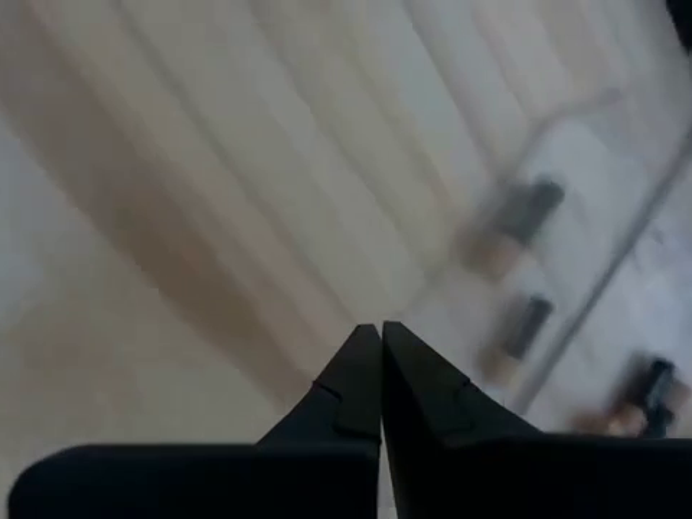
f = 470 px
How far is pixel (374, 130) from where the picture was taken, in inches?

7.3 inches.

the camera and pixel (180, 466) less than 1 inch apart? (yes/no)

No.

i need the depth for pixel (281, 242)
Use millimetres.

174 millimetres.

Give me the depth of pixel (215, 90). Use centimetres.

16.2 centimetres.

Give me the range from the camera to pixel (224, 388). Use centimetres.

16.9 centimetres.

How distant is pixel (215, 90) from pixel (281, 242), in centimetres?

5.9 centimetres.

